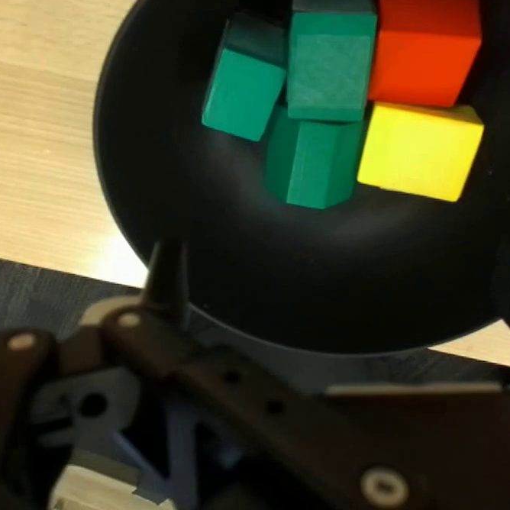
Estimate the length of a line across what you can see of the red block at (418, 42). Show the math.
Actual size ~ 3.4 cm
Opposite edges: (376, 38), (480, 48)
Size in the image = sqrt((480 - 376)**2 + (48 - 38)**2) = 104 px
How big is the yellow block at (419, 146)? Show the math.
Actual size ~ 4.0 cm
Opposite edges: (366, 136), (474, 157)
Size in the image = sqrt((474 - 366)**2 + (157 - 136)**2) = 110 px
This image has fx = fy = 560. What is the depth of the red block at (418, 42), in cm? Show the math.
Distance = focal length * actual size / size in the image = 560 * 3.4 / 104 = 18.3 cm
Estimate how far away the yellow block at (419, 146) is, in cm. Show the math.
Distance = focal length * actual size / size in the image = 560 * 4.0 / 110 = 20.4 cm
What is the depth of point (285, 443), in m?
0.07
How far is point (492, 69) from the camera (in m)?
0.20
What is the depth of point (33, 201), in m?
0.30
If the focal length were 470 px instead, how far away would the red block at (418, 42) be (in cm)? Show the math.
Distance = focal length * actual size / size in the image = 470 * 3.4 / 104 = 15.4 cm
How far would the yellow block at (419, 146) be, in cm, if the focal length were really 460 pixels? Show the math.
Distance = focal length * actual size / size in the image = 460 * 4.0 / 110 = 16.7 cm
